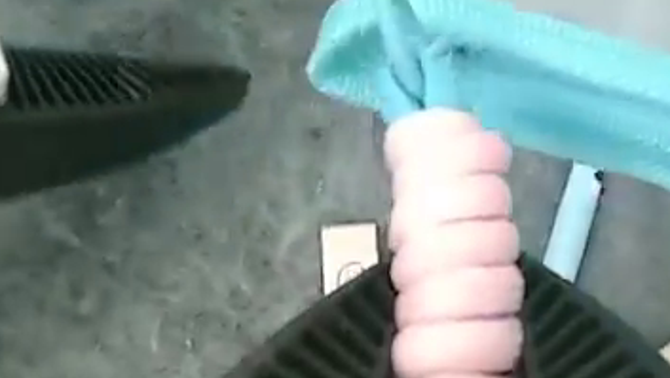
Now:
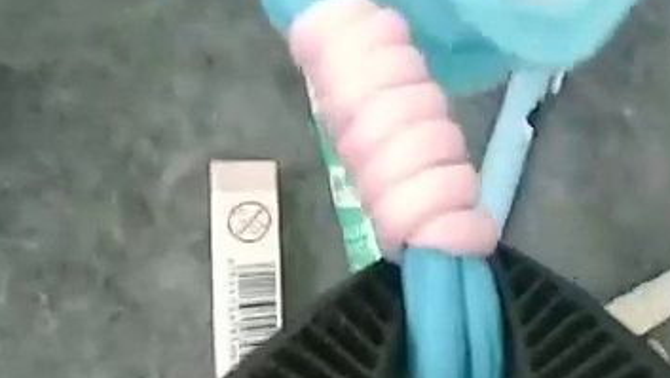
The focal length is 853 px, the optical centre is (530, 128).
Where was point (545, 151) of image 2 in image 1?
[614, 206]
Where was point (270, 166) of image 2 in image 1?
[371, 229]
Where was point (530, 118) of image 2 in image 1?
[599, 176]
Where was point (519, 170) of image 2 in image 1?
[589, 222]
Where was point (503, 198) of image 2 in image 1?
[575, 248]
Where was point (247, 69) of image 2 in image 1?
[348, 140]
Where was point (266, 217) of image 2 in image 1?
hidden
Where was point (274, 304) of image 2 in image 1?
hidden
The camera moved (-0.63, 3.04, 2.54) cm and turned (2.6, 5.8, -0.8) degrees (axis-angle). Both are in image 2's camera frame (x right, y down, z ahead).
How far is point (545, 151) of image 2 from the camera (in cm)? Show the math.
Match in image 1: (614, 206)
Lens distortion: small
Corrected for the turn = (614, 206) rotated by (-2.6, -5.8, 0.8) degrees = (526, 245)
Shift in y = 245 - 151 = 94 px
Pixels from centre = 245 - 128 = 117 px
Depth = (focal length · move down - pixels from centre · move ahead) / shift = (853 · 3.04 - 117 · 2.54) / 94 = (2593.12 - 297.18) / 94 = 2295.94 / 94 = 24.4 cm
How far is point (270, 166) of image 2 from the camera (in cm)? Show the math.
Match in image 1: (371, 229)
Lens distortion: small
Corrected for the turn = (371, 229) rotated by (-2.6, -5.8, 0.8) degrees = (277, 269)
Shift in y = 269 - 166 = 103 px
Pixels from centre = 269 - 128 = 141 px
Depth = (focal length · move down - pixels from centre · move ahead) / shift = (853 · 3.04 - 141 · 2.54) / 103 = (2593.12 - 358.14) / 103 = 2234.98 / 103 = 21.7 cm
